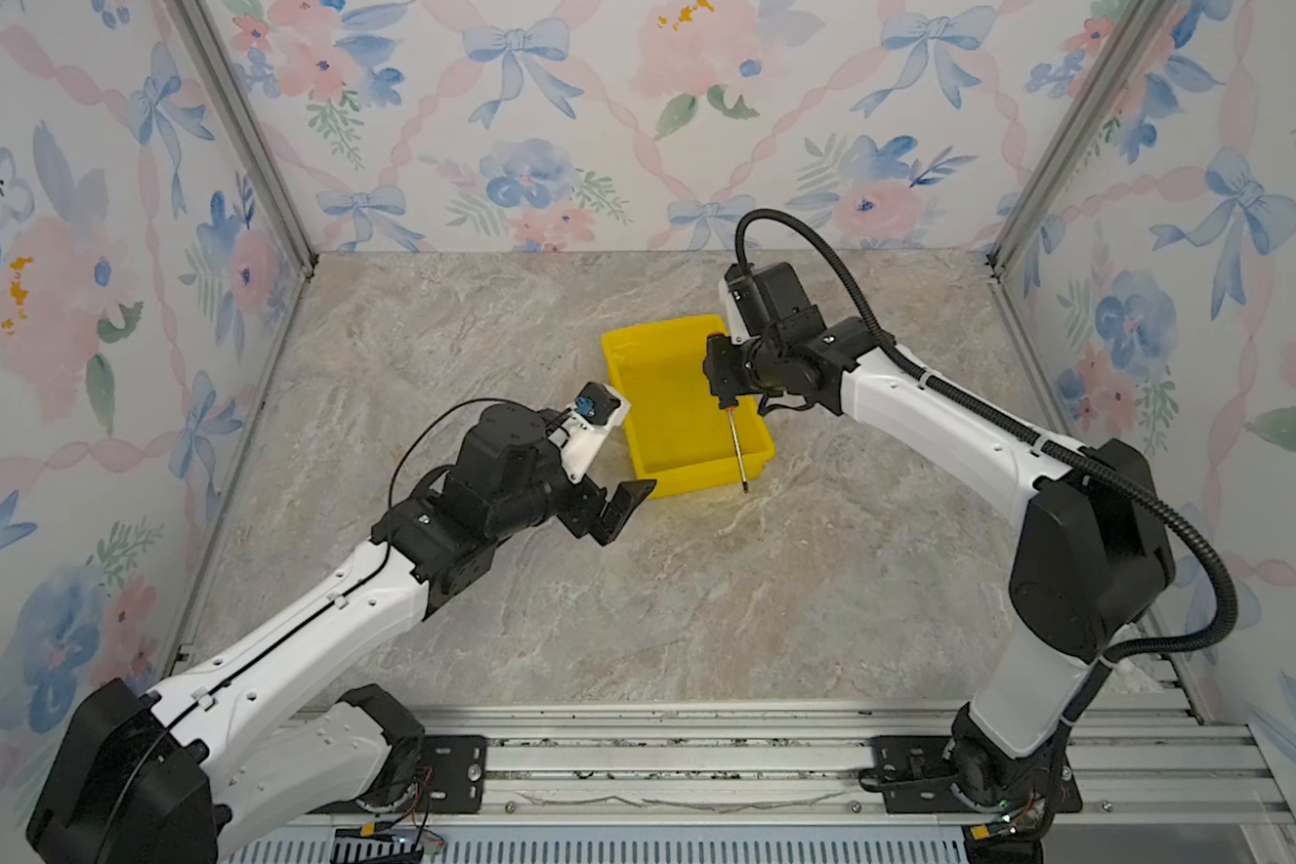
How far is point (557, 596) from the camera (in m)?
0.875
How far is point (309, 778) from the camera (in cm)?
55.7
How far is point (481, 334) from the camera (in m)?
1.125
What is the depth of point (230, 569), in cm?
89.7
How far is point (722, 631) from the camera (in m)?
0.854
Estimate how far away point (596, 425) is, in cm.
66.5
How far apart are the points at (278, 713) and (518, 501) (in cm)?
24.4
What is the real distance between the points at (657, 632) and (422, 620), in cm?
36.8
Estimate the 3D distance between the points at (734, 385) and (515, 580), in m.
0.362
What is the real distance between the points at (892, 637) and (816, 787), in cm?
18.7
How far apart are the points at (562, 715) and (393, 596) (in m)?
0.391
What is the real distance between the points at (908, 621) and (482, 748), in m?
0.503
